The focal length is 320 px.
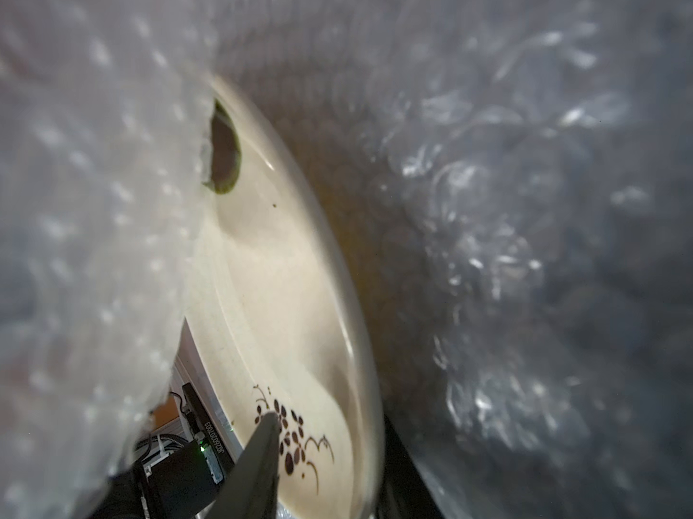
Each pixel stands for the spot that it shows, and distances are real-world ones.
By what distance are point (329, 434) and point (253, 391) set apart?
0.056 m

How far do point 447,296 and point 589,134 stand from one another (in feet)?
0.120

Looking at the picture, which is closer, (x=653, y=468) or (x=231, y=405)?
(x=653, y=468)

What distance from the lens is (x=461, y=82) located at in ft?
0.180

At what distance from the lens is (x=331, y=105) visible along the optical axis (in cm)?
7.8

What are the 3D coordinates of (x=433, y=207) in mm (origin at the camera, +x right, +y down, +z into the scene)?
(18, -10, 67)

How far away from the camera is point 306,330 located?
0.348 ft

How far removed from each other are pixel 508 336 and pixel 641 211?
0.094ft

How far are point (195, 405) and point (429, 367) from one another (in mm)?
393

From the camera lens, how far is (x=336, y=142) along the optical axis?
0.081 m

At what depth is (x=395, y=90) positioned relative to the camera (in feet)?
0.211

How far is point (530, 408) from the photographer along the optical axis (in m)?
0.065

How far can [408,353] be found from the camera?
86 mm

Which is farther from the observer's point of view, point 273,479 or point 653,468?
point 273,479

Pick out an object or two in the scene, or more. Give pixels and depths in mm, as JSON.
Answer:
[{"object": "plate", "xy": [287, 289], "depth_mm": 105}]

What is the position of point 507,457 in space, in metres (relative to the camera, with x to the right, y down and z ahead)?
(0.034, 0.039, 0.072)

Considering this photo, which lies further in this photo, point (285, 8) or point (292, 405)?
point (292, 405)

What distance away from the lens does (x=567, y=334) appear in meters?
0.056
